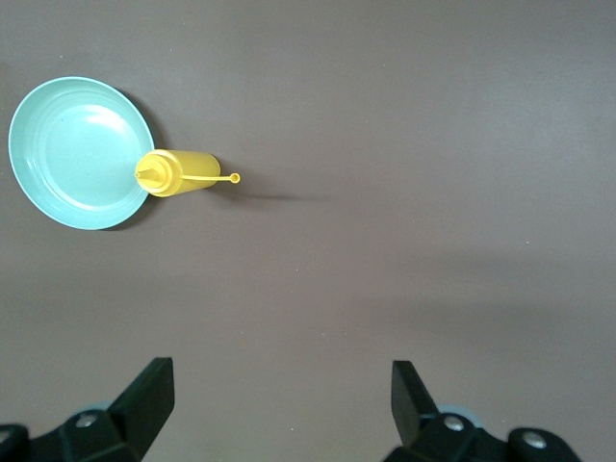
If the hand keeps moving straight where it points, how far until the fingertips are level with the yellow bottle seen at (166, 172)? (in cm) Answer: 21.6 centimeters
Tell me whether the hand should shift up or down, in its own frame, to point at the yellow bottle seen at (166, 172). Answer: Up
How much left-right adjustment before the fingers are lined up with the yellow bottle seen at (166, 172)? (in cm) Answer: Left: 12.9 centimeters
